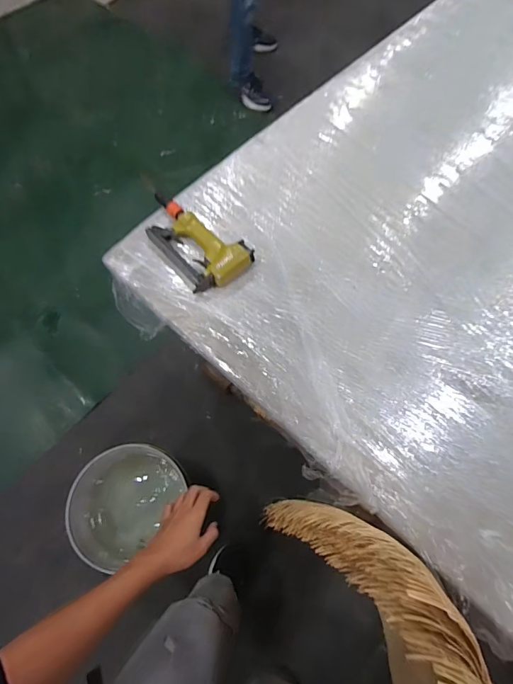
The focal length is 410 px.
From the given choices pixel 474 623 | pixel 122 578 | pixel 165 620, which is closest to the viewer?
pixel 122 578

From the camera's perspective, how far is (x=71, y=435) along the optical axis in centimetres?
144.3

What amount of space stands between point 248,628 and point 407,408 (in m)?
0.949

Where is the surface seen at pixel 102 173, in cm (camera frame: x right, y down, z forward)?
(-68.8, -75.4, 182.3)

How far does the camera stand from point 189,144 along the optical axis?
1.982 m

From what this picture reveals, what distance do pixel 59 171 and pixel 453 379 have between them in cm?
181.8

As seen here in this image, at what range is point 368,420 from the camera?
0.719m

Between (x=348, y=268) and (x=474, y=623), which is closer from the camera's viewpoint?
(x=474, y=623)

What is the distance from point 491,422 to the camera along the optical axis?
0.739 m

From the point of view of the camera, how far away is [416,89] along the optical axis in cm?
107.5

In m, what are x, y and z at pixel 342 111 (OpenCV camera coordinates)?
(0.217, -0.581, 1.029)

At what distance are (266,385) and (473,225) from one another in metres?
0.610

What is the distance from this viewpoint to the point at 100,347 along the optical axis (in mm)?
1635

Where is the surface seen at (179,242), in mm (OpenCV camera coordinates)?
(-157, -203, 834)

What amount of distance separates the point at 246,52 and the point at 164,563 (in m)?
2.131

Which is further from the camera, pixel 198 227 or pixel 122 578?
pixel 198 227

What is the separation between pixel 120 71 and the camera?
206.9 centimetres

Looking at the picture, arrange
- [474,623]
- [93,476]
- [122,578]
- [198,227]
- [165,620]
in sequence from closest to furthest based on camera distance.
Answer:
[122,578], [474,623], [165,620], [198,227], [93,476]

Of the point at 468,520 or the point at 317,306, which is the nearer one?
the point at 468,520

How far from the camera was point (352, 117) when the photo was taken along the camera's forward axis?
1.017 meters

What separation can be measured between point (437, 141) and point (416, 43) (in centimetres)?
40.4

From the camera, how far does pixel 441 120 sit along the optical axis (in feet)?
3.384

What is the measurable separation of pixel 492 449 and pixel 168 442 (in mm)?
1058
